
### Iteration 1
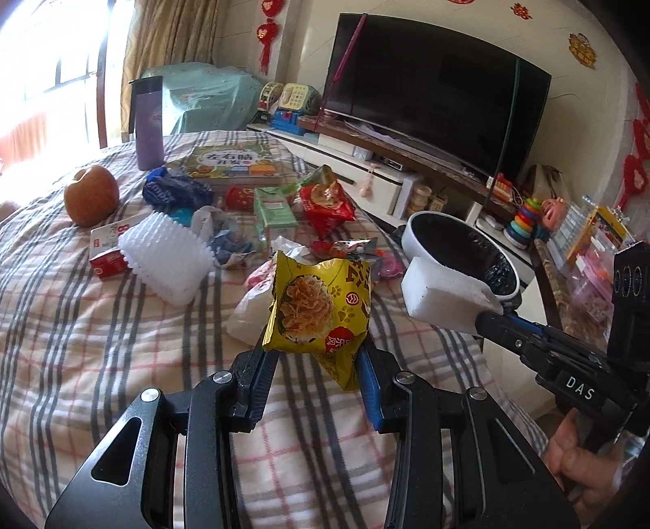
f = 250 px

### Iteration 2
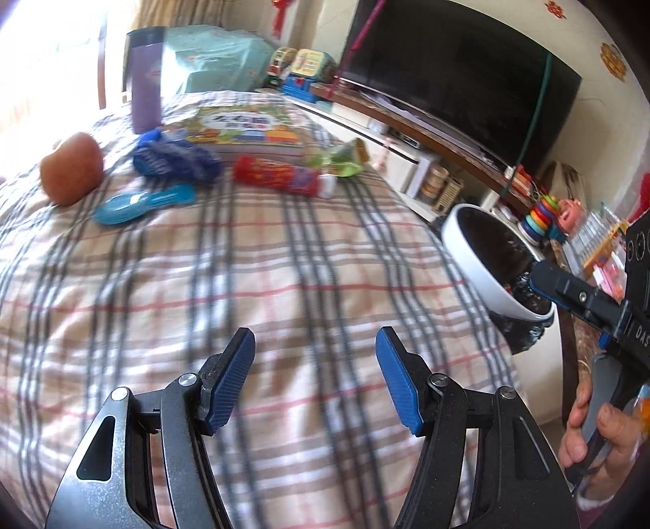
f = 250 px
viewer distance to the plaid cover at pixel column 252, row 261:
19.1 cm.
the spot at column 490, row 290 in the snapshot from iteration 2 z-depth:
21.0 cm.
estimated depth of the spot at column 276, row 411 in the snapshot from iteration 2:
12.7 cm.
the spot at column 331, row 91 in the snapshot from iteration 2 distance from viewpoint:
109.0 cm.
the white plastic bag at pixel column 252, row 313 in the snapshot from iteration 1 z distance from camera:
18.0 cm.
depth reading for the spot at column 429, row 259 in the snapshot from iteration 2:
24.1 cm.
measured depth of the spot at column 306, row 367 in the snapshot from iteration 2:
14.6 cm.
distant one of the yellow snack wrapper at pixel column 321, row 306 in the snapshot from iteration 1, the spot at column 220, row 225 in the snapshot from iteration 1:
The spot at column 220, row 225 in the snapshot from iteration 1.
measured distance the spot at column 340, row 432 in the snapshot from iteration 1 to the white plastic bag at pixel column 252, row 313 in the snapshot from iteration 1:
10.8 cm.
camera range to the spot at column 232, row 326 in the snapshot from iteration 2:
15.0 cm.
